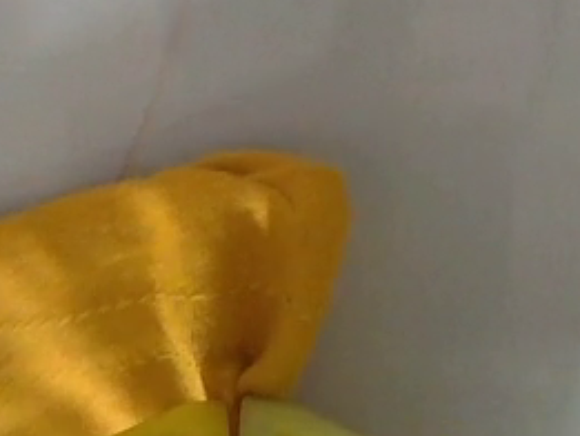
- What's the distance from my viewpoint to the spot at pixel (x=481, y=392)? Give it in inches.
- 4.3 in.
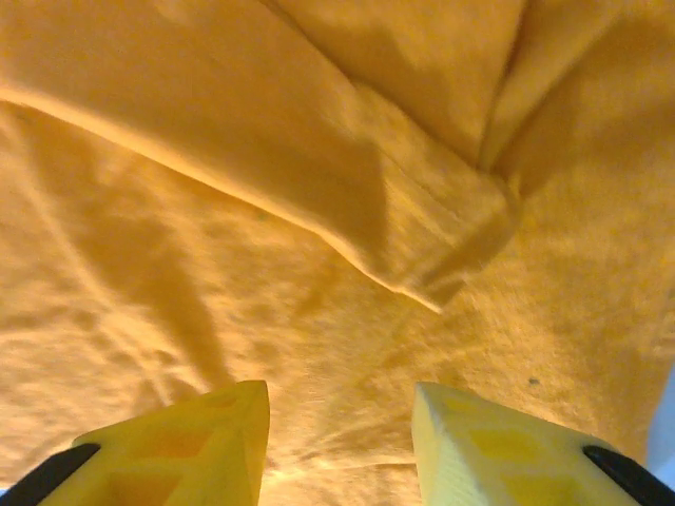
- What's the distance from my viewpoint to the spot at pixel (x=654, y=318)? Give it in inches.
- 5.0 in.
